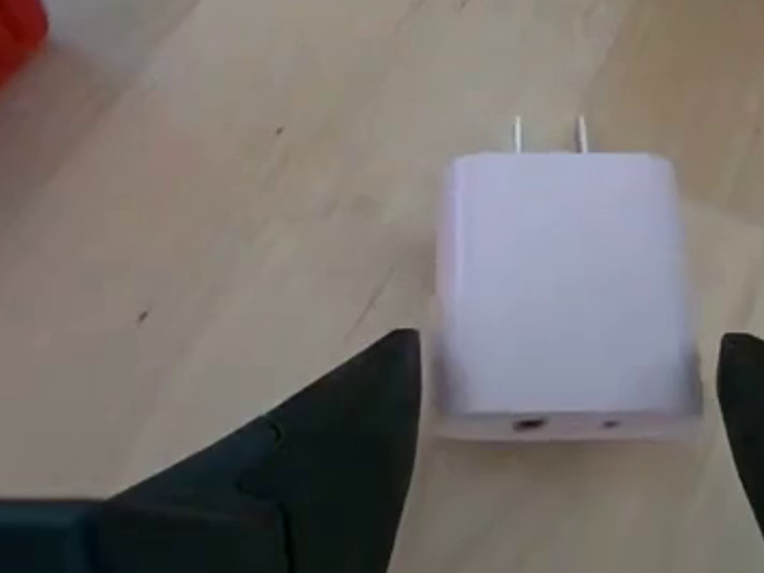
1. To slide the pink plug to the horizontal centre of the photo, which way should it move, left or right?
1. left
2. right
1
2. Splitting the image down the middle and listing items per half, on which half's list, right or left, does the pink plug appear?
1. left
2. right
2
